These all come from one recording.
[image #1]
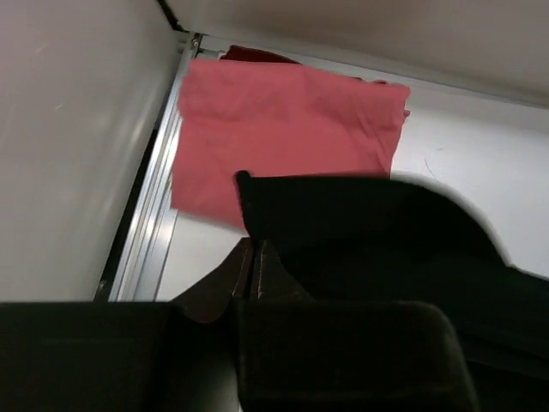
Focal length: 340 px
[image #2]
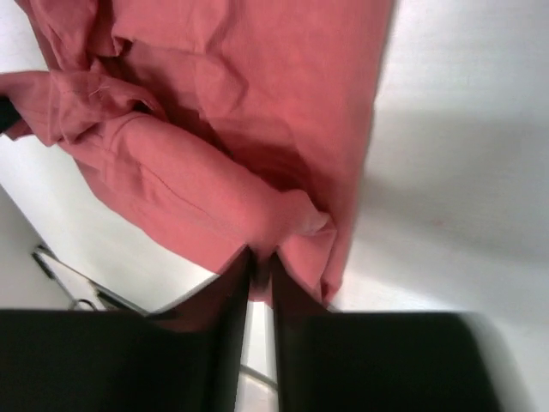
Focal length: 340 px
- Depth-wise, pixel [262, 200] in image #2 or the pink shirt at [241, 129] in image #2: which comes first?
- pixel [262, 200] in image #2
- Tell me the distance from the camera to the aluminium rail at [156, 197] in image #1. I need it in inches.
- 19.3in
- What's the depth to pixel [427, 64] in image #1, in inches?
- 16.9in
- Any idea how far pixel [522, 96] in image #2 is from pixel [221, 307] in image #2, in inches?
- 4.8in
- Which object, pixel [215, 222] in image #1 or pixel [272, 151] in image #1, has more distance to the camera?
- pixel [215, 222] in image #1
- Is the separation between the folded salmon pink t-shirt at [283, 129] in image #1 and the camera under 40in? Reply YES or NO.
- YES
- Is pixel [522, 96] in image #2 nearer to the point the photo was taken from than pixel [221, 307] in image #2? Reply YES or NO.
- NO
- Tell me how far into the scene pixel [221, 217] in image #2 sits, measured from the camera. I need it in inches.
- 6.0in
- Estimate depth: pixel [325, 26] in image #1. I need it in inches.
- 16.3in
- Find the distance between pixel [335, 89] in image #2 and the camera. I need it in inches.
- 5.6in
